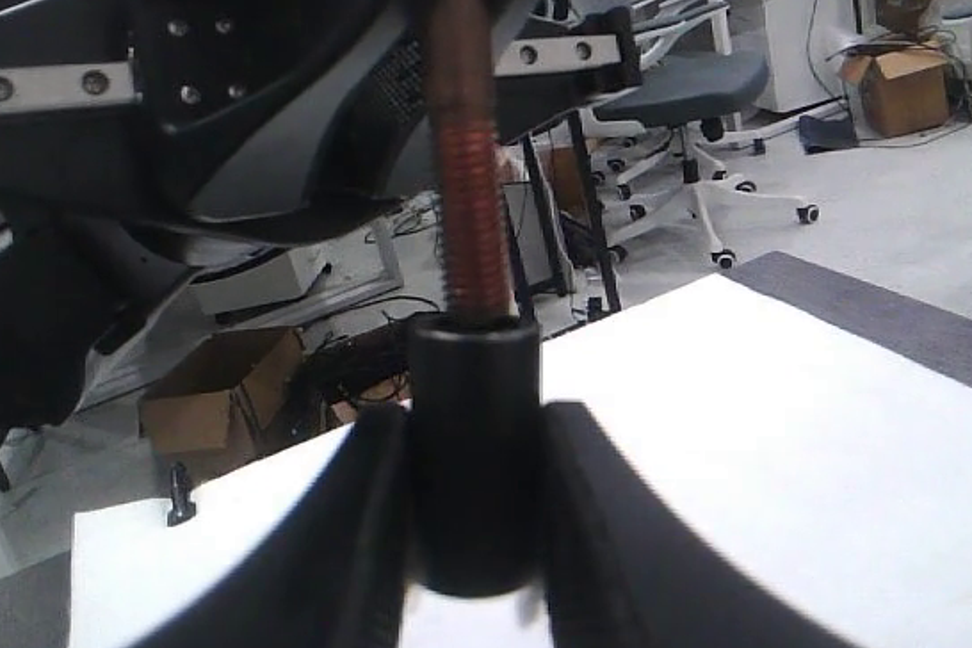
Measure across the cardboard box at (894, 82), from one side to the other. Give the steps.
Actual span ≈ 29.4 cm
Edges: (892, 52), (900, 134)
Span in pixels = √((900 - 892)² + (134 - 52)²) = 82 px
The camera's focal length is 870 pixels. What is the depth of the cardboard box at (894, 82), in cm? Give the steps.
Depth = focal length × actual span / span in pixels = 870 × 29.4 / 82 = 311.9 cm
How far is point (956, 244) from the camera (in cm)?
230.0
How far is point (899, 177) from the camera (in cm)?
282.3
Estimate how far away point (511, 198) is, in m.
2.536
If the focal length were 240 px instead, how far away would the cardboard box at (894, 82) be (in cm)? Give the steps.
Depth = focal length × actual span / span in pixels = 240 × 29.4 / 82 = 86.0 cm
